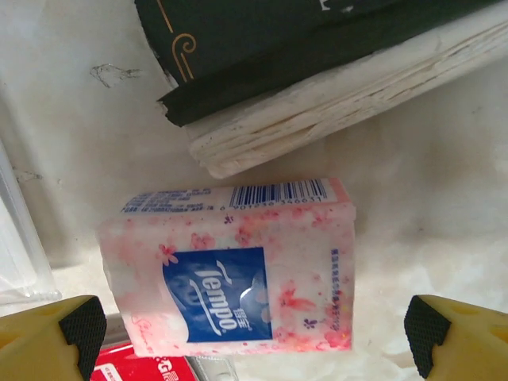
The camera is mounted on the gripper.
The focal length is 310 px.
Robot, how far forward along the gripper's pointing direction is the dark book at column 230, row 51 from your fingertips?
approximately 1.7 cm
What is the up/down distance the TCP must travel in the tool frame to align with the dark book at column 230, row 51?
up: 7.0 cm
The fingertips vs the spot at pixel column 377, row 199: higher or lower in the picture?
lower
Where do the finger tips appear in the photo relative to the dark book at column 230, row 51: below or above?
below
